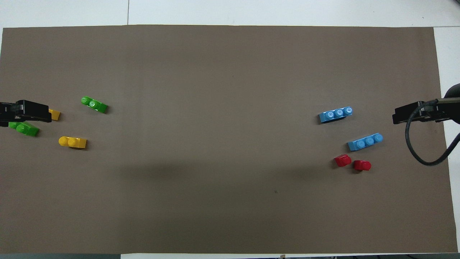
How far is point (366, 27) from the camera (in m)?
0.897
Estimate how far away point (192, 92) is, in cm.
87.9
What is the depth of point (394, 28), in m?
0.898
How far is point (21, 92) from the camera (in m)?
0.880
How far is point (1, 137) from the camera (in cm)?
85.2
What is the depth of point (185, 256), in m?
0.814
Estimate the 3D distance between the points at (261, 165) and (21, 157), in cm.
82.5
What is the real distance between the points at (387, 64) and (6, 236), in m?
1.427
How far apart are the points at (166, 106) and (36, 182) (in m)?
0.506
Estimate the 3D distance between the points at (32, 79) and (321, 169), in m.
1.072
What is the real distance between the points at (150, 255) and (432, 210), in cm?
95.0
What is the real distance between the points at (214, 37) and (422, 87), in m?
0.765
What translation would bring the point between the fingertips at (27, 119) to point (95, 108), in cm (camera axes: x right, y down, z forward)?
-2.0, -5.0, 30.4
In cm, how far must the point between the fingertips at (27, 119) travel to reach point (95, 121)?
32.6
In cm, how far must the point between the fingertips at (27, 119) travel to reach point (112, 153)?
32.7
